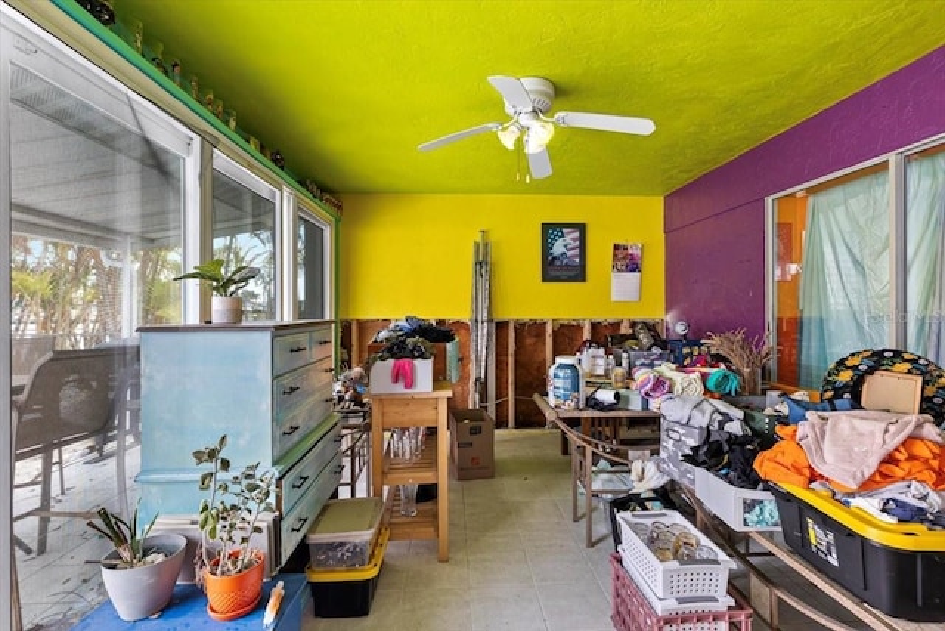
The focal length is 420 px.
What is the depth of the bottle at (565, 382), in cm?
264.8
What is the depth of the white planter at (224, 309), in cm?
167.4
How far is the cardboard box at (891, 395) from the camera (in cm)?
169.9
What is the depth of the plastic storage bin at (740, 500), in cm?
152.3
